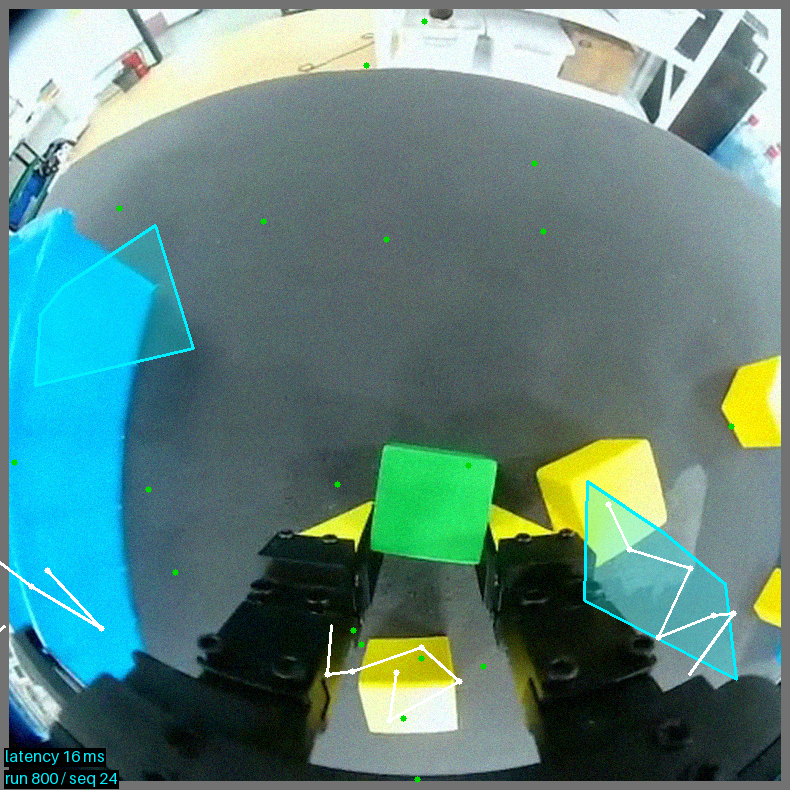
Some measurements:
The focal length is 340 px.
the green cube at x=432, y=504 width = 3 cm
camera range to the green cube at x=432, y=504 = 9 cm
